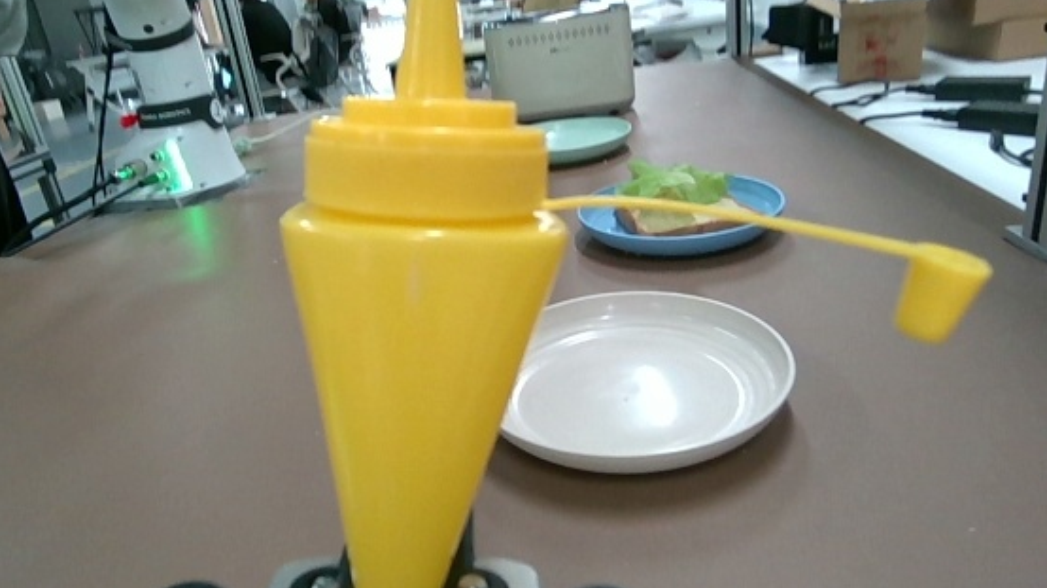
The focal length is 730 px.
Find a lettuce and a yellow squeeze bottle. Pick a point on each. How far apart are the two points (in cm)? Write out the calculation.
Lettuce: at (668, 182), depth ≈ 69.4 cm
Yellow squeeze bottle: at (424, 252), depth ≈ 9.8 cm
Difference across the image ≈ 20.9 cm
Depth difference = 69.4 - 9.8 = 59.6 cm
Distance = √(difference across the image² + depth difference²) = √(20.9² + 59.6²) = 63.2 cm
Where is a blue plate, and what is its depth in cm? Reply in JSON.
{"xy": [756, 195], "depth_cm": 72.5}
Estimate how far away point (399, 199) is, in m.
0.100
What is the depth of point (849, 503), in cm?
35.5
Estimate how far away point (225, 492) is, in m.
0.437
